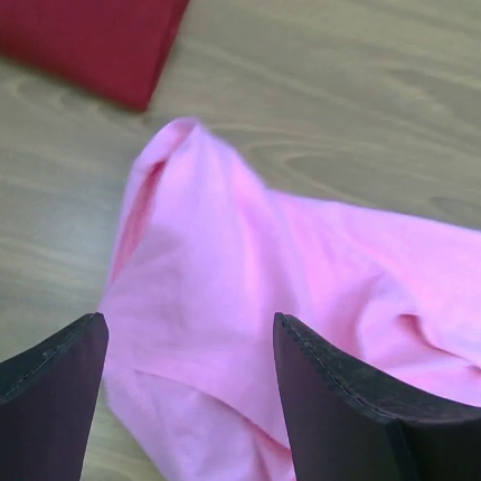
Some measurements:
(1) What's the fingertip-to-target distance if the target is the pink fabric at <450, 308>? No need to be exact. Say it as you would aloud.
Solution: Seven inches
